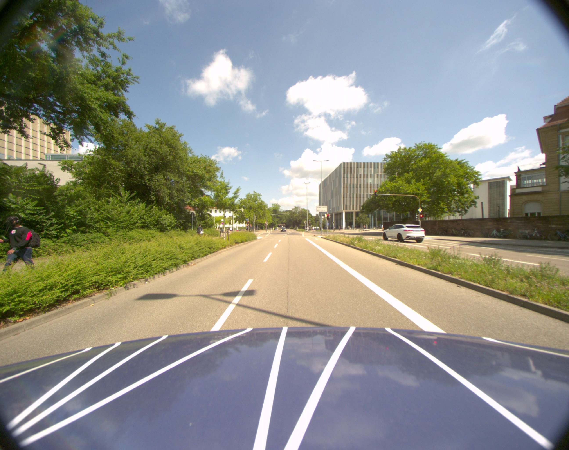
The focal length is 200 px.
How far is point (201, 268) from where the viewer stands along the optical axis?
8315 mm

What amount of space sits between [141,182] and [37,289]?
17398mm

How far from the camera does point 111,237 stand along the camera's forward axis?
12.2m

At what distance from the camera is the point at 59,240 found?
9659 millimetres

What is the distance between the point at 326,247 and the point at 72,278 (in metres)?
12.6

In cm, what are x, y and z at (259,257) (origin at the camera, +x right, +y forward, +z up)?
(-141, 1086, -164)

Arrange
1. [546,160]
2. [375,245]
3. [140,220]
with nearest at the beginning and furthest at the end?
[375,245]
[140,220]
[546,160]

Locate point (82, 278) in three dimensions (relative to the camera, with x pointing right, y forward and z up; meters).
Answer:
(-4.39, 4.31, -1.11)

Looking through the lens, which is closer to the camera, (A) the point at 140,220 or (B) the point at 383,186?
(A) the point at 140,220

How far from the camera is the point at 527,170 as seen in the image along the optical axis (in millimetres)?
32810

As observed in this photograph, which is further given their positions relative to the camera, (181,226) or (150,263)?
(181,226)

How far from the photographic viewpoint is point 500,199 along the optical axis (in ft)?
162

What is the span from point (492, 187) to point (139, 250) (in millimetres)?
72597

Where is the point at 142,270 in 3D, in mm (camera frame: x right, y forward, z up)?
(-4267, 5947, -1279)

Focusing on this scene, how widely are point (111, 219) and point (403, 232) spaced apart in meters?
21.9

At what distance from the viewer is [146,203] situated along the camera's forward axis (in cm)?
1992

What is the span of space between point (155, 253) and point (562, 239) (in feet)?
97.7

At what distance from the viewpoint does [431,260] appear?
715cm

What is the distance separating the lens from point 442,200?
3399 cm

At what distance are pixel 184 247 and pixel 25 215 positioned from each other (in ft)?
19.2

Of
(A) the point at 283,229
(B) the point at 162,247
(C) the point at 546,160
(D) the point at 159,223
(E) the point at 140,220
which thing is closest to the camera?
(B) the point at 162,247

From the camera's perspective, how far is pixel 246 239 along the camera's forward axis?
1956 centimetres
